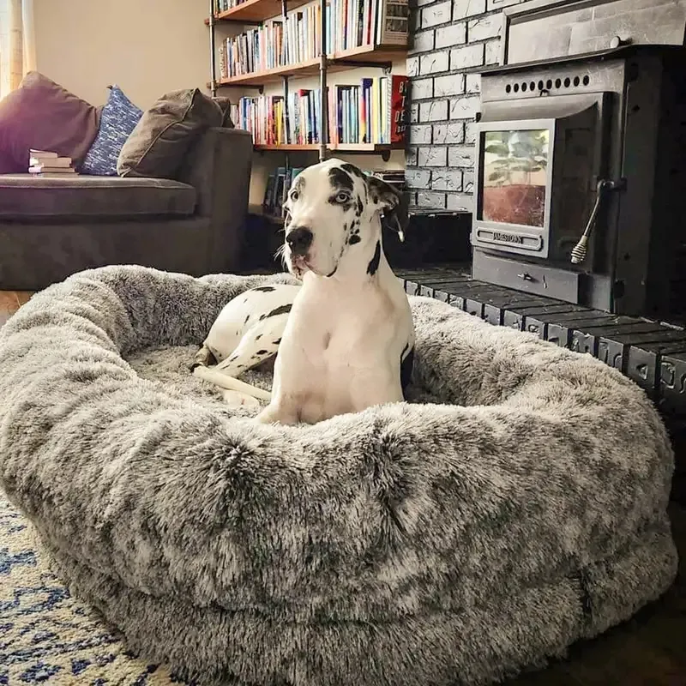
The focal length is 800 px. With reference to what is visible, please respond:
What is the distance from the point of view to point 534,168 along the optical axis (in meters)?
2.36

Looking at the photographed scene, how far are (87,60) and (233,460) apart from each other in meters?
5.44

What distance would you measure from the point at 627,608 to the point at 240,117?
507 centimetres

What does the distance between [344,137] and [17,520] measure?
3082 millimetres

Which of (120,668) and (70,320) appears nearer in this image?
(120,668)

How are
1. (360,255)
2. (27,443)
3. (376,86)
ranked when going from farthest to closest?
(376,86)
(360,255)
(27,443)

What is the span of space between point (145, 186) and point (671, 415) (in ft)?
10.5

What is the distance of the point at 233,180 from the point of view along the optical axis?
4453 millimetres

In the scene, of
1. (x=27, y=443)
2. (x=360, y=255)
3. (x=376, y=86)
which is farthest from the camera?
(x=376, y=86)

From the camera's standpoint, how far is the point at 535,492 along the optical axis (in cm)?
124

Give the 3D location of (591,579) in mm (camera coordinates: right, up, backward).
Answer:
(405, -385, -1300)

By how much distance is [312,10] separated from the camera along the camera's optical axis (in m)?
4.57

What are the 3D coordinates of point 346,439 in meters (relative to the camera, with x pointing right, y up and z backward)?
(0.01, -0.15, -1.24)

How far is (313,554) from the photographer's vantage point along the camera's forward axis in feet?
3.72

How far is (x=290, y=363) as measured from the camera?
1.84m

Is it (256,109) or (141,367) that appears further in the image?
(256,109)

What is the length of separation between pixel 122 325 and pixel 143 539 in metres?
1.45

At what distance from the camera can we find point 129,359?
254cm

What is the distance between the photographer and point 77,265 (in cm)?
416

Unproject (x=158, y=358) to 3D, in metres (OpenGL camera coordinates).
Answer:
(-0.59, -0.05, -2.55)

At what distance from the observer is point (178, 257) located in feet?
14.2

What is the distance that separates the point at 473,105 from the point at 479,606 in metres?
2.56

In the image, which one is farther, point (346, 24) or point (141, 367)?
point (346, 24)
